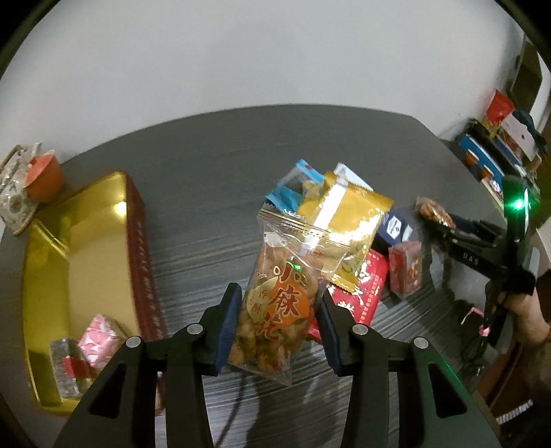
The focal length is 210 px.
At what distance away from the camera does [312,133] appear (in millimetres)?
337

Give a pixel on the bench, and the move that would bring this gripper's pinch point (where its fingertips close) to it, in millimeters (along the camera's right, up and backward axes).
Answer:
(207,192), offset (-83, 83, -110)

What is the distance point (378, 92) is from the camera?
419 millimetres

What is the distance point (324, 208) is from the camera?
0.186m

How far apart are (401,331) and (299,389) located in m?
0.116

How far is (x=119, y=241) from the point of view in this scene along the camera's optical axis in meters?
0.189

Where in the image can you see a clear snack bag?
[280, 307]

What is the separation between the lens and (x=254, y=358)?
0.098m

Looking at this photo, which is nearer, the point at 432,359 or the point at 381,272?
the point at 432,359

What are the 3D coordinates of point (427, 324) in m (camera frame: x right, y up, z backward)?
(0.167, -0.101, -0.177)

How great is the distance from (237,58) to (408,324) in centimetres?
47.4

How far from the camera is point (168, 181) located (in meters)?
0.247

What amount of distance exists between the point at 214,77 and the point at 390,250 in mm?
395

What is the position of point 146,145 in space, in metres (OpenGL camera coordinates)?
(-0.223, 0.150, -0.290)

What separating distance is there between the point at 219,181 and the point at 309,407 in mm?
262

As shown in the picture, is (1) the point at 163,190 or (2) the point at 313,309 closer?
(2) the point at 313,309

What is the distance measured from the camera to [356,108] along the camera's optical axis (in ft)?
1.464

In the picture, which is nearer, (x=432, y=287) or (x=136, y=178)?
(x=432, y=287)

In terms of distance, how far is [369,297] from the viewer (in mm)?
173
